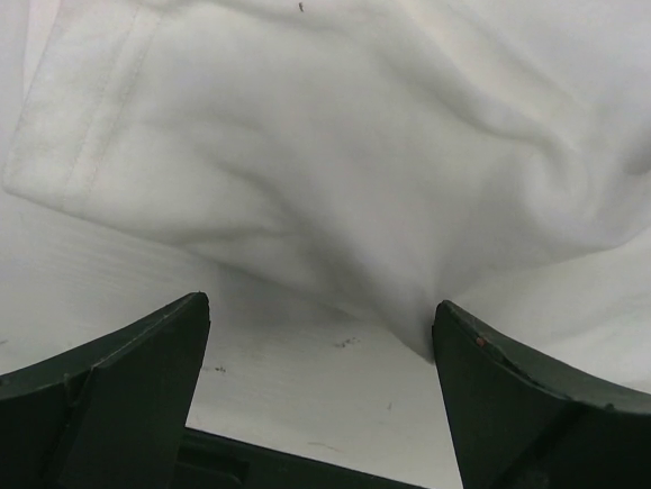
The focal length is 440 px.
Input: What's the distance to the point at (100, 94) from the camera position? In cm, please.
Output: That's 13.7 cm.
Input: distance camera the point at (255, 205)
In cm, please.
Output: The camera is 15.2 cm from the point at (255, 205).
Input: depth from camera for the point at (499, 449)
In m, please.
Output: Somewhere near 0.084 m.
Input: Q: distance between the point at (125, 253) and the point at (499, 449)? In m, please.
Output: Best guess: 0.135 m.
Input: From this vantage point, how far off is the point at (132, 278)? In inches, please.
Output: Roughly 6.4 in from the viewpoint.
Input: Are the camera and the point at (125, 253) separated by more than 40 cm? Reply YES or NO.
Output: NO
